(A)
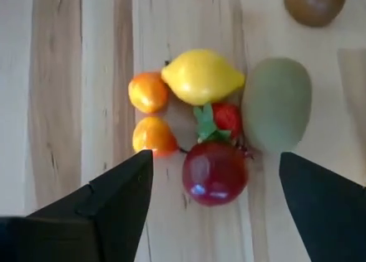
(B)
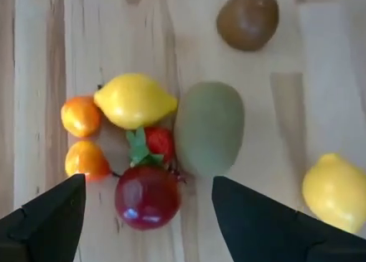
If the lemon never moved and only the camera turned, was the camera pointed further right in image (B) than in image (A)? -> yes
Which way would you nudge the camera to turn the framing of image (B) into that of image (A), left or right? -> left
